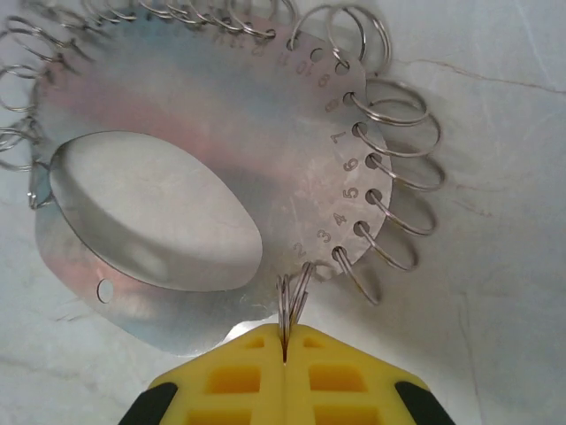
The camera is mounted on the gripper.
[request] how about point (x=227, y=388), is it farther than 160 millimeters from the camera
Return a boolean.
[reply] false
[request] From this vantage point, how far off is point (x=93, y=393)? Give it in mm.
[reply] about 158 millimeters
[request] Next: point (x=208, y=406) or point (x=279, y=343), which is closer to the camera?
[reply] point (x=208, y=406)
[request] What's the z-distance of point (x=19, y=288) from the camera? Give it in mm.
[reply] about 175 millimeters
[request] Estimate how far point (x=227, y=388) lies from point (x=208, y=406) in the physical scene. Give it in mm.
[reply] about 16 millimeters
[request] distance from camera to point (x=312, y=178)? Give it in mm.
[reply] about 111 millimeters
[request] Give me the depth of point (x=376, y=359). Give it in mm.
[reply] about 71 millimeters
